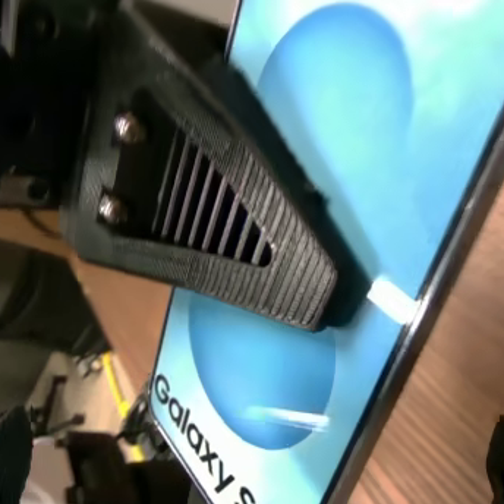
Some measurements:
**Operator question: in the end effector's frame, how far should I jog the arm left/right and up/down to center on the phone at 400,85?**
2.2 centimeters right; 6.5 centimeters up

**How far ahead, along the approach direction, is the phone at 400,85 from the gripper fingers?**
Around 0.8 centimeters

